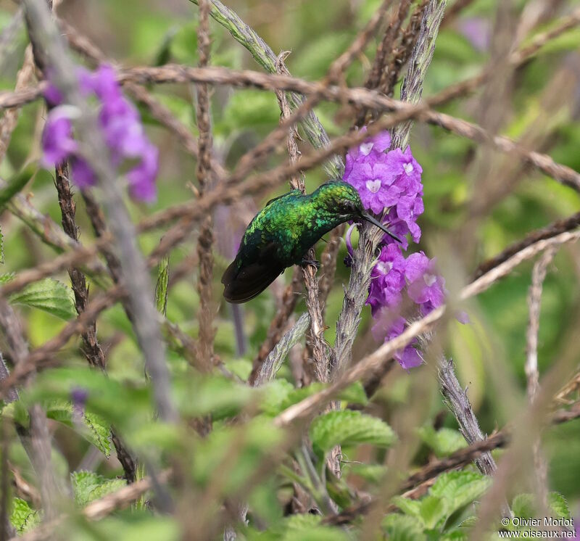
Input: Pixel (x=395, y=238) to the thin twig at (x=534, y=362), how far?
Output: 3 inches
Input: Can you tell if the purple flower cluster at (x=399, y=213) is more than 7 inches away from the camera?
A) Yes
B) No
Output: A)
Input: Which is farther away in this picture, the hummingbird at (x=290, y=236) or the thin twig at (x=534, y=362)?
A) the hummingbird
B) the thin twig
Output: A)
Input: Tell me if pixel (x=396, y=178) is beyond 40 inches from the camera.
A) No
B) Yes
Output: A)
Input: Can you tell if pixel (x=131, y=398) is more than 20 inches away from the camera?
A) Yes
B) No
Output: B)
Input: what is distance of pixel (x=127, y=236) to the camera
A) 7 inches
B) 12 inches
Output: B)
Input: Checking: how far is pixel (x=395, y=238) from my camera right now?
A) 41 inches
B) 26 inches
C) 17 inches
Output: C)
